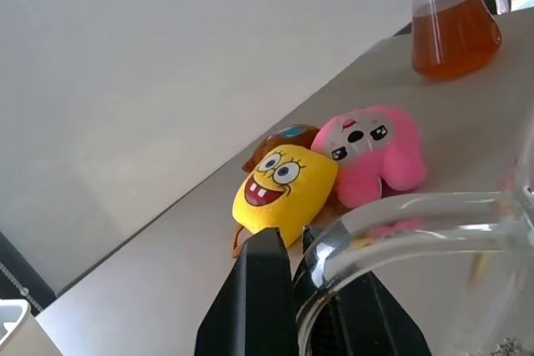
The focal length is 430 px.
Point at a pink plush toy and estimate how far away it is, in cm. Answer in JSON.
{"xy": [371, 141], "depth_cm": 34.6}
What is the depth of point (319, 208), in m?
0.352
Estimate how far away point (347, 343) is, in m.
0.064
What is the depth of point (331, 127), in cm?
37.2
